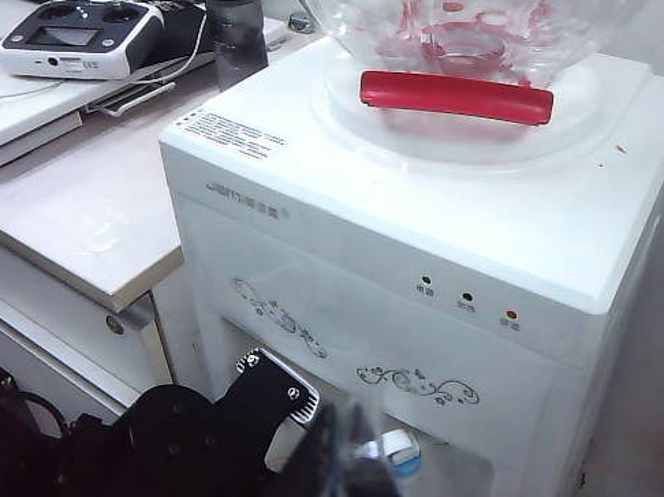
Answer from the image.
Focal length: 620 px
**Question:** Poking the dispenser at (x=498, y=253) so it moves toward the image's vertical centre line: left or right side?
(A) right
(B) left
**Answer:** A

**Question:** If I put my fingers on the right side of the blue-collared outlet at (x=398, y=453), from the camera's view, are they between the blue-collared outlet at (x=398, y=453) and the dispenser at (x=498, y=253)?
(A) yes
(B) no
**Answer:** A

